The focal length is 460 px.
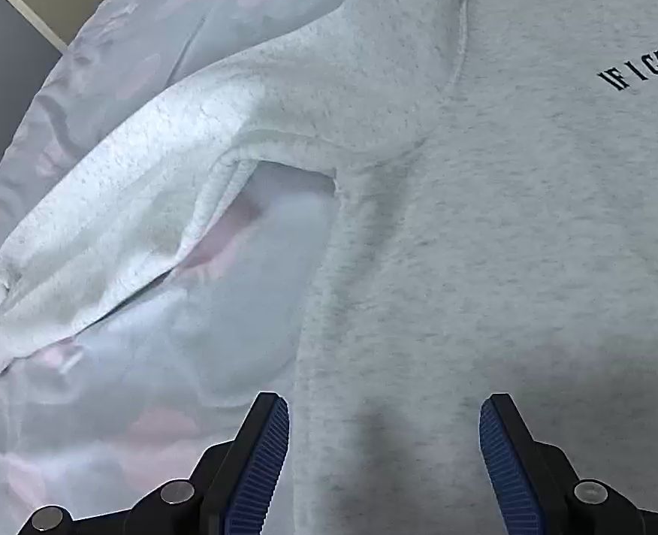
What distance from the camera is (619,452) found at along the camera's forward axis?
14.5cm

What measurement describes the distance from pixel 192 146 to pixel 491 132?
22.6 cm

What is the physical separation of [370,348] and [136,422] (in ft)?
0.528

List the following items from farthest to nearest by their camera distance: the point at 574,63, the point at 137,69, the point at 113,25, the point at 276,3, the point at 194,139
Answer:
the point at 113,25
the point at 137,69
the point at 276,3
the point at 194,139
the point at 574,63

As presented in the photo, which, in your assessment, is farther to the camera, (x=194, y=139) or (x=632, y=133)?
(x=194, y=139)

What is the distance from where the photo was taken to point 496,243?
8.06 inches

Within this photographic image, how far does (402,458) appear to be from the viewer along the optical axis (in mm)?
183

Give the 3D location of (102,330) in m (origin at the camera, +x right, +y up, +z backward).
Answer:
(-0.168, -0.045, -0.310)

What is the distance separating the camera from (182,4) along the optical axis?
518mm

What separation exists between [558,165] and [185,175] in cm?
25.6

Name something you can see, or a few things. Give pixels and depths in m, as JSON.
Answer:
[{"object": "light grey sweatshirt", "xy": [533, 195], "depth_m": 0.206}]

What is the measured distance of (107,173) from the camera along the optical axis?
370mm

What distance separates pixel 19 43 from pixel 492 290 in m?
1.665

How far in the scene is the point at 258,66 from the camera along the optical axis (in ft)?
1.035

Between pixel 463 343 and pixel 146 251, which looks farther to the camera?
pixel 146 251

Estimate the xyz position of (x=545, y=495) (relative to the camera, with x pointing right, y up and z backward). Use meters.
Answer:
(0.040, -0.043, -0.072)

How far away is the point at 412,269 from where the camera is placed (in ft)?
0.714

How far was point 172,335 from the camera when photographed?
0.900 feet
